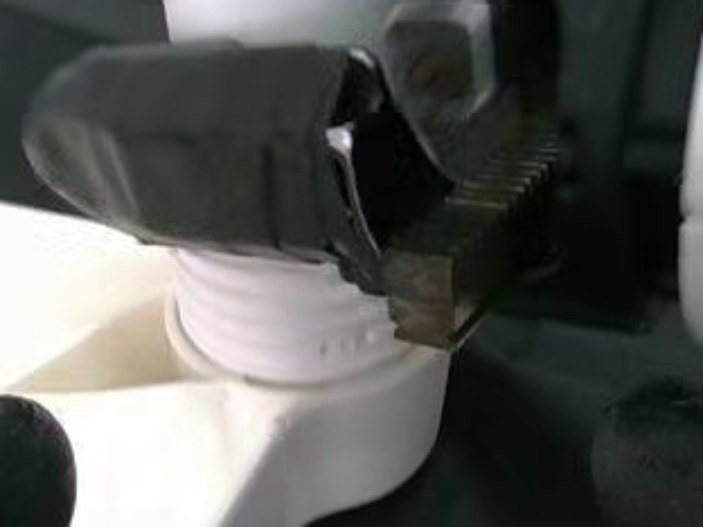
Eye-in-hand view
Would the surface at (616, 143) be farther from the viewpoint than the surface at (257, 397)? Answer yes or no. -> no
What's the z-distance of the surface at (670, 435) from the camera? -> 0.089 metres
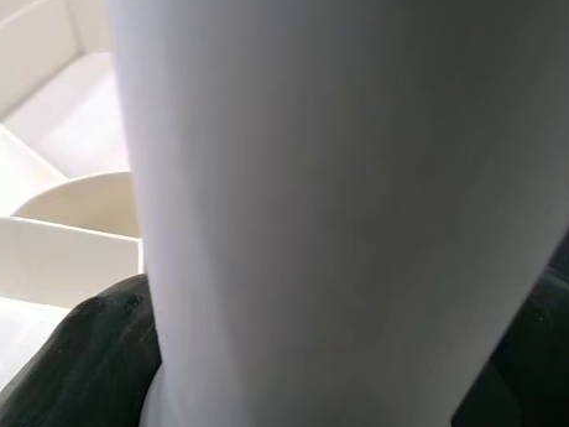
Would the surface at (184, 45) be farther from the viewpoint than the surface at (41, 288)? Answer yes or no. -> no
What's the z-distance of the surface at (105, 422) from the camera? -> 0.059 metres
